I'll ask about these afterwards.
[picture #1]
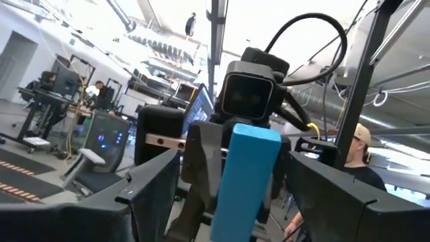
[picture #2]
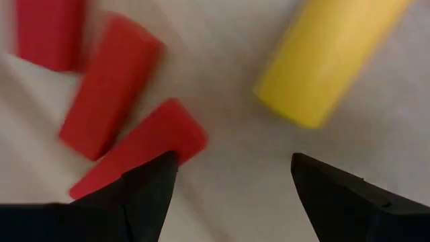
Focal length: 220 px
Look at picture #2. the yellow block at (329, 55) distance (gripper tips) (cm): 6
